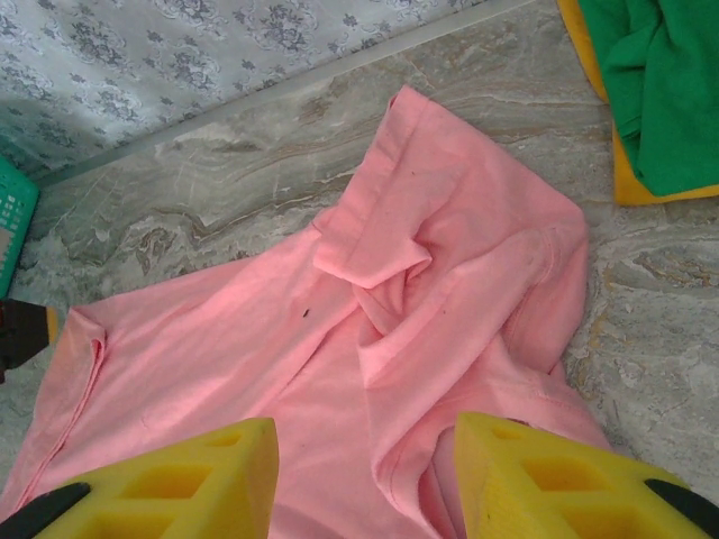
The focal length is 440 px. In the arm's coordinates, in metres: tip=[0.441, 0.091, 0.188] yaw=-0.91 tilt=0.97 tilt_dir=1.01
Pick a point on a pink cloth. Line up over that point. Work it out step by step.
Pink cloth: pixel (425, 302)
Going straight down, the gripper lands at: (508, 459)
Offset right in the image ≈ -0.031 m
Offset up in the image ≈ 0.085 m
Image right, in the arm's axes = (cos(yaw), sin(yaw)) = (cos(-0.91), sin(-0.91)) = (0.614, -0.790)
Image up, in the arm's axes = (-sin(yaw), cos(yaw)) = (0.790, 0.614)
Move = offset right × image right + offset up × image up = -0.031 × (0.614, -0.790) + 0.085 × (0.790, 0.614) = (0.048, 0.077) m
Target = tip + move = (0.441, 0.091) + (0.048, 0.077) = (0.489, 0.168) m
Distance to move = √(0.048² + 0.077²) = 0.091 m
Already lined up (within 0.02 m)? 0.091 ≥ 0.02, so no
